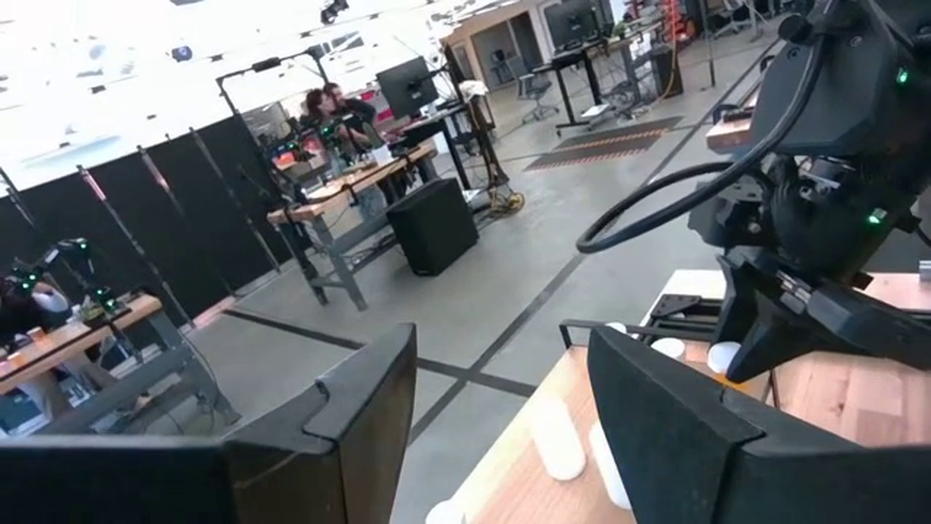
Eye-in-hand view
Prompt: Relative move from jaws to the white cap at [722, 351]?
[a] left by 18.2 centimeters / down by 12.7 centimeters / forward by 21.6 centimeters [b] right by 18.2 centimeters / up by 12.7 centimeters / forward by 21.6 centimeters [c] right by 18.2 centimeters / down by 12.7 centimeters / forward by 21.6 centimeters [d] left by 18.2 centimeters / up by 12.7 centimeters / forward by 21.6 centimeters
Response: c

